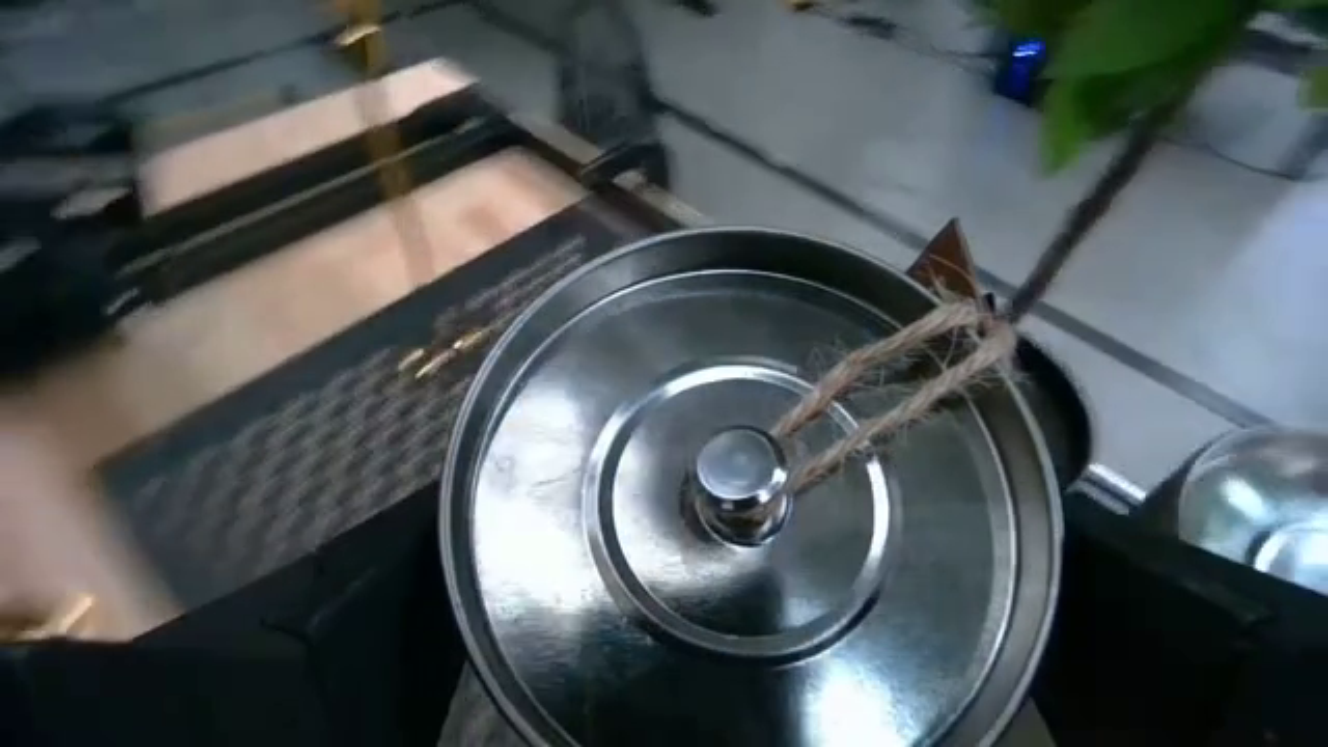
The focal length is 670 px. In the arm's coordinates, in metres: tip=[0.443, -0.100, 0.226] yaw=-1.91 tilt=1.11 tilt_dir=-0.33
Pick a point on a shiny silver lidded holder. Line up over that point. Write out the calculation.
Shiny silver lidded holder: pixel (739, 488)
Spot straight below the gripper: (741, 491)
Gap right in the picture ≈ -0.002 m
Gap up in the picture ≈ -0.016 m
Picture right, in the arm's axes = (cos(yaw), sin(yaw)) = (cos(-1.91), sin(-1.91)) = (-0.333, -0.943)
Picture up, in the arm's axes = (-sin(yaw), cos(yaw)) = (0.943, -0.333)
Move = gap right × picture right + gap up × picture up = -0.002 × (-0.333, -0.943) + (-0.016) × (0.943, -0.333) = (-0.014, 0.007) m
Goal = tip + move = (0.443, -0.100) + (-0.014, 0.007) = (0.429, -0.093) m
Length of the move = √((-0.014)² + 0.007²) = 0.016 m
Already lined up (within 0.02 m)? 0.016 < 0.02, so yes
